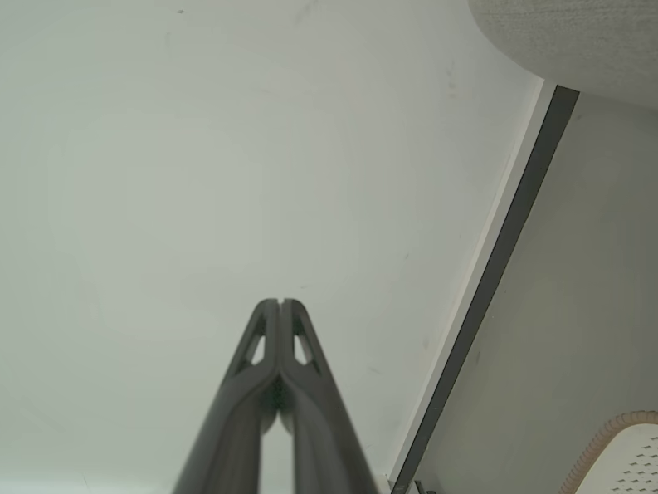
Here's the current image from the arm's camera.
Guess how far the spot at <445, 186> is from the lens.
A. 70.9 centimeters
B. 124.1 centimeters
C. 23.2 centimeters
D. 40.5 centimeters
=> A
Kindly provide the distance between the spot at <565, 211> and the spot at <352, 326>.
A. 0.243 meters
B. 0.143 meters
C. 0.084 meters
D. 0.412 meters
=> D
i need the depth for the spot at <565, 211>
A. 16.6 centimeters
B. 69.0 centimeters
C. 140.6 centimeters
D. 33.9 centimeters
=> B
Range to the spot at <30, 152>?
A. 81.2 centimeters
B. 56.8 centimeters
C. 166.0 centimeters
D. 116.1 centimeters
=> B
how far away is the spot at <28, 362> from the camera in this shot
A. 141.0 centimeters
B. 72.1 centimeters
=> B
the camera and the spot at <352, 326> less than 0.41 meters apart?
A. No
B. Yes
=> A
